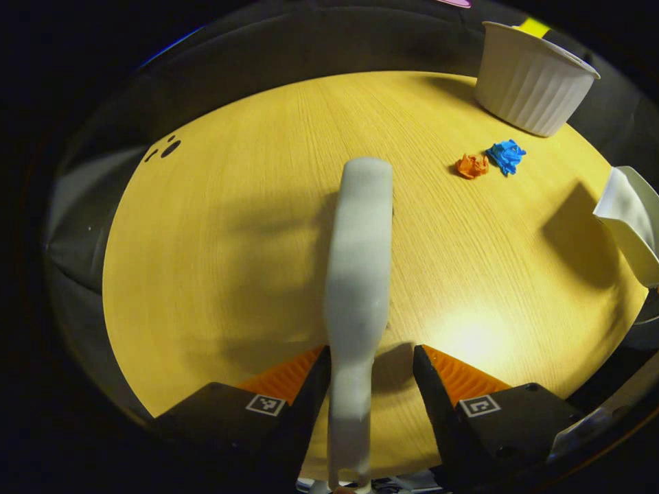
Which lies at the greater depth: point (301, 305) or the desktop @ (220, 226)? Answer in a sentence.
My answer is the desktop @ (220, 226).
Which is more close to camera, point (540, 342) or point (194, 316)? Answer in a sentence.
The nearer one is point (540, 342).
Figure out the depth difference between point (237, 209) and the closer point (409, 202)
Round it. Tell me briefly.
Something like 0.03 m.
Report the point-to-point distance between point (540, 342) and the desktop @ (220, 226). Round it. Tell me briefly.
Somewhere around 0.34 m.
